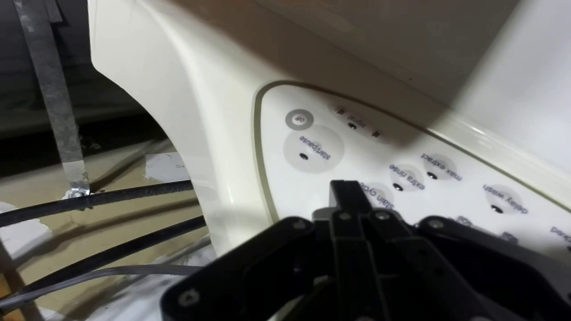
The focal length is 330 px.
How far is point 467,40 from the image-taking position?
209mm

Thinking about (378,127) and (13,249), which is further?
(13,249)

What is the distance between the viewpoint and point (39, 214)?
418 mm

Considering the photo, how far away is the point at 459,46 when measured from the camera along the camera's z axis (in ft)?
0.70

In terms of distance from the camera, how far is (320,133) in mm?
209

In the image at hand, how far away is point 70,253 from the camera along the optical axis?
1.681 feet

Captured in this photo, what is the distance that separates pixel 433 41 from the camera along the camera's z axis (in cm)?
22.2

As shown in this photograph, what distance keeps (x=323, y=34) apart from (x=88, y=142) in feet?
2.01

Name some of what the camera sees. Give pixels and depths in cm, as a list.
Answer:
- dark bump (304, 157): 20.0 cm
- stain cycle button (379, 191): 18.4 cm
- panel (383, 152): 20.0 cm

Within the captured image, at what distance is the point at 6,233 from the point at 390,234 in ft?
1.98

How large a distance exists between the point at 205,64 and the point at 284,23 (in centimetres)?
8.7

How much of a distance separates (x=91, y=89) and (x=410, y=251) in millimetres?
609

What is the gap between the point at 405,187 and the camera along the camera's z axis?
185mm

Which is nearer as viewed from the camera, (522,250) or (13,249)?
(522,250)

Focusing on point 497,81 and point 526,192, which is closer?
point 526,192

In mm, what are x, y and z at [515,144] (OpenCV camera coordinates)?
(142, -12, 205)

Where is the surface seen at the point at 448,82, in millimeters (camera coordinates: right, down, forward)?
(108, -54, 222)

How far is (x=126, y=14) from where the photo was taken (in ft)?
1.04
